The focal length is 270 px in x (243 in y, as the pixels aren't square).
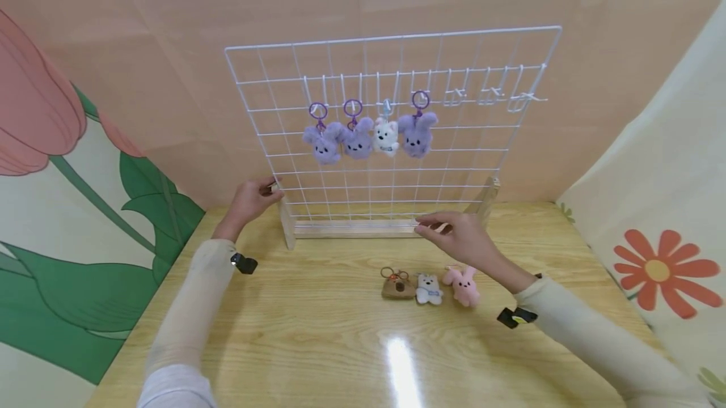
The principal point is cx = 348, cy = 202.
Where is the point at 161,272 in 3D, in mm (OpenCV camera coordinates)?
(-436, 180, 627)

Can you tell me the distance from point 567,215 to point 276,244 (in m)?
0.766

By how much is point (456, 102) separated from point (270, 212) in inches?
23.41

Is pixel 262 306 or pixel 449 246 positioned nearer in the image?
pixel 449 246

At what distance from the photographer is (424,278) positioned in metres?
0.573

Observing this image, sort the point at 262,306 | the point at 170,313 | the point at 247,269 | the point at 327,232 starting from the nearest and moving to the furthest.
the point at 170,313 → the point at 247,269 → the point at 262,306 → the point at 327,232

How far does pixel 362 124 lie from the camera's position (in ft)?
1.425

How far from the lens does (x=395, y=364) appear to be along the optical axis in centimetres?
47.4

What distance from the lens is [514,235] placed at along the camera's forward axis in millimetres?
679

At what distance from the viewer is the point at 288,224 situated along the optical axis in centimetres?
65.1

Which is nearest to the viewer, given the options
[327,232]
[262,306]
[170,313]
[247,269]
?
[170,313]

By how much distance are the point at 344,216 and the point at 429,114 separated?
36.9 cm

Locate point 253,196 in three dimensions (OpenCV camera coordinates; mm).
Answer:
(-182, -15, 515)

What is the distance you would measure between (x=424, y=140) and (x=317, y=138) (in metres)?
0.176

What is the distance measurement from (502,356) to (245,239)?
2.070 feet

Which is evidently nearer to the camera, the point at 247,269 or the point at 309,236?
the point at 247,269

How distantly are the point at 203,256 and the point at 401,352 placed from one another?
1.278ft

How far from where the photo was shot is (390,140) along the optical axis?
0.447m

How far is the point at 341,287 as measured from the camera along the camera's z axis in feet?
1.951

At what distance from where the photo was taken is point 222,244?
44.4 centimetres

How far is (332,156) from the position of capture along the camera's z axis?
1.538 feet

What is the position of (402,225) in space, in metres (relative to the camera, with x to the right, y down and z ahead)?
(0.135, 0.063, 0.674)
